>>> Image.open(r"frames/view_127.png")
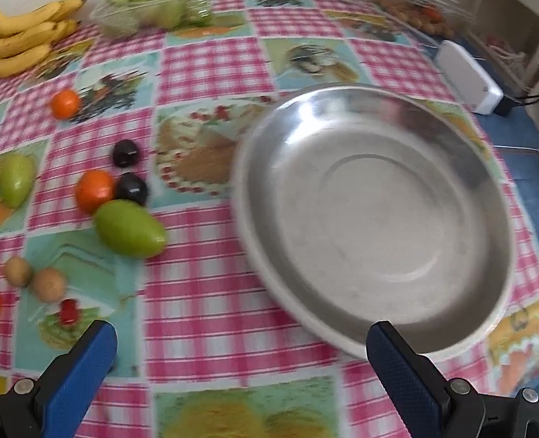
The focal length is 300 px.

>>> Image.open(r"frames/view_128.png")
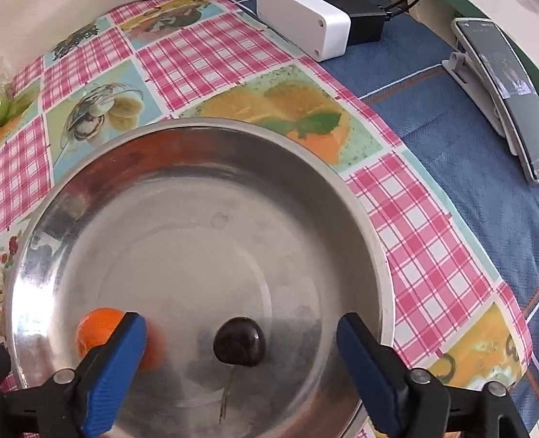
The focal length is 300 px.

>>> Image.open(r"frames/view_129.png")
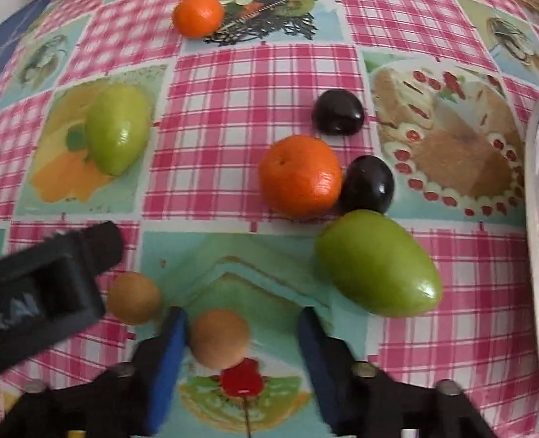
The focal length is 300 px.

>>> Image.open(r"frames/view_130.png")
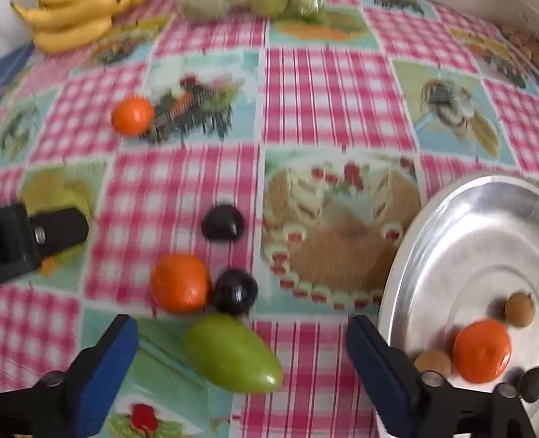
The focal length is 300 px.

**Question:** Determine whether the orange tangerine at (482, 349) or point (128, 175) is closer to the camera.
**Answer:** From the camera's viewpoint, the closer of the orange tangerine at (482, 349) and point (128, 175) is the orange tangerine at (482, 349).

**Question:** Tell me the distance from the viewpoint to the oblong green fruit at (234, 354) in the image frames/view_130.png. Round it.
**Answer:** Seen from the camera, the oblong green fruit at (234, 354) in the image frames/view_130.png lies at a depth of 13 centimeters.

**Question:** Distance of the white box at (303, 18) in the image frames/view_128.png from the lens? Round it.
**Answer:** The distance between the lens and the white box at (303, 18) in the image frames/view_128.png is 22 centimeters.

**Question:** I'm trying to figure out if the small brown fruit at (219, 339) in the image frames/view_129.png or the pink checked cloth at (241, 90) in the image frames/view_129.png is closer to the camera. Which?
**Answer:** Measured from the camera, the closer of the small brown fruit at (219, 339) in the image frames/view_129.png and the pink checked cloth at (241, 90) in the image frames/view_129.png is the small brown fruit.

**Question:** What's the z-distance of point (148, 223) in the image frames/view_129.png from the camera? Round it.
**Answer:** Point (148, 223) in the image frames/view_129.png sits 15 centimeters from the camera.

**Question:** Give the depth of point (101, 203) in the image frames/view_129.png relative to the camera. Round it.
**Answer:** In camera coordinates, point (101, 203) in the image frames/view_129.png has a depth of 15 centimeters.

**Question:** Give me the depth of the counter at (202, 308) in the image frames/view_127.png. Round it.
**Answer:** The distance from the camera to the counter at (202, 308) in the image frames/view_127.png is 18 centimeters.

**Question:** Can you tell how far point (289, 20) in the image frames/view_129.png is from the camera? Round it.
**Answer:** Point (289, 20) in the image frames/view_129.png is at a depth of 18 centimeters.

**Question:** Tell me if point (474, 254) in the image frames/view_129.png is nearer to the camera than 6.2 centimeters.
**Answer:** Nope.

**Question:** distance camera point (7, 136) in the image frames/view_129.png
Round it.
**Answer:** The camera is separated from point (7, 136) in the image frames/view_129.png by 19 centimeters.

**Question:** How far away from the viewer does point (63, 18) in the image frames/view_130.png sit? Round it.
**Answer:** The z-distance from the camera to point (63, 18) in the image frames/view_130.png is 27 centimeters.

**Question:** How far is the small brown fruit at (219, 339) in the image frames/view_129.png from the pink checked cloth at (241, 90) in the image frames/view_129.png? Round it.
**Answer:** The vector from the small brown fruit at (219, 339) in the image frames/view_129.png to the pink checked cloth at (241, 90) in the image frames/view_129.png has a length of 14 centimeters.

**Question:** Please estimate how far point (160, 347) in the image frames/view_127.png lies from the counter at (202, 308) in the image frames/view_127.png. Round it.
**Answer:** The direct distance between point (160, 347) in the image frames/view_127.png and the counter at (202, 308) in the image frames/view_127.png works out to 4 centimeters.

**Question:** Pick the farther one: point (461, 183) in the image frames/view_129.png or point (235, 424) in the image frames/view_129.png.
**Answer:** Of point (461, 183) in the image frames/view_129.png and point (235, 424) in the image frames/view_129.png, the more remote from the camera is point (461, 183) in the image frames/view_129.png.

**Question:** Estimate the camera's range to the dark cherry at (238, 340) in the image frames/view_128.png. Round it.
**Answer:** The depth of the dark cherry at (238, 340) in the image frames/view_128.png is 14 centimeters.

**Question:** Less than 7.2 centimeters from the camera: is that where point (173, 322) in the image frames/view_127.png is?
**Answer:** Nope.

